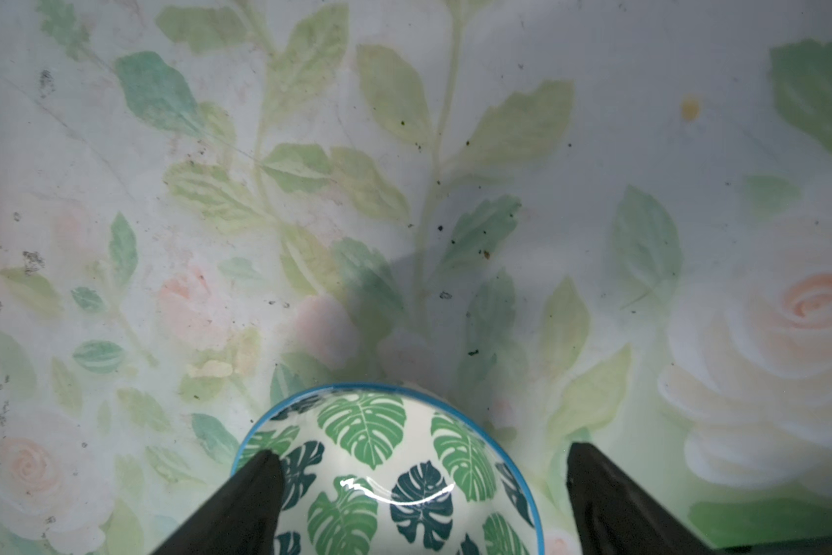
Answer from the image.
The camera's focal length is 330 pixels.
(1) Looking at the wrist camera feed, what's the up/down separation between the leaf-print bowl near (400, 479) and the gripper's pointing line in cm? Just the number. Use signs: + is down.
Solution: 8.1
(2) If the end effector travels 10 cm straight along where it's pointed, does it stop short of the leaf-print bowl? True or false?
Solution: false
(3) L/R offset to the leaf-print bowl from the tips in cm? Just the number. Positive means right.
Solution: -1.0
